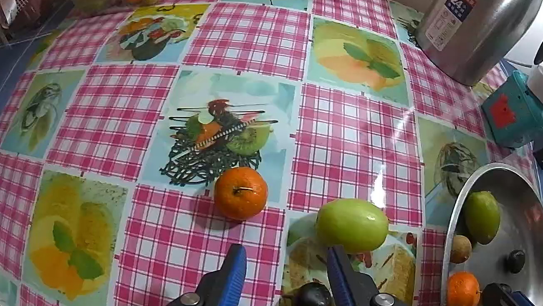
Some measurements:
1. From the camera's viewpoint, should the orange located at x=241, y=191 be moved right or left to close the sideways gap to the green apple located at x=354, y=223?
Right
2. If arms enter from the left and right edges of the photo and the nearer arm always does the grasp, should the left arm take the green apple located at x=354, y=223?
No
